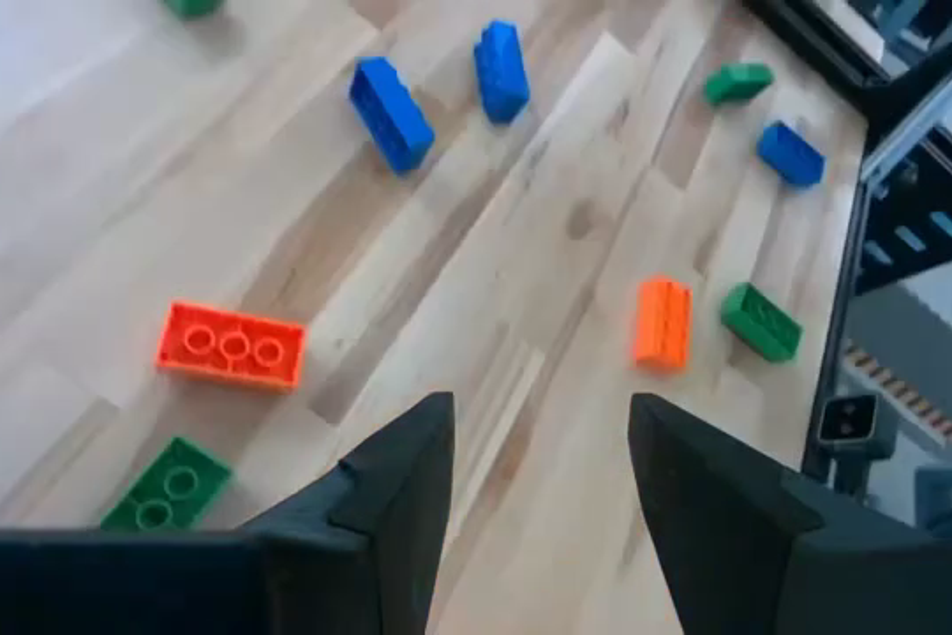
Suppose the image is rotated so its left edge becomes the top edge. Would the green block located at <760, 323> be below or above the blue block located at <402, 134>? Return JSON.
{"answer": "below"}

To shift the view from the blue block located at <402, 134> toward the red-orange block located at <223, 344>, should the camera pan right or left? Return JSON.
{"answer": "left"}

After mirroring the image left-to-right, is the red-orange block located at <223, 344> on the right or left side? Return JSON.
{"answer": "right"}

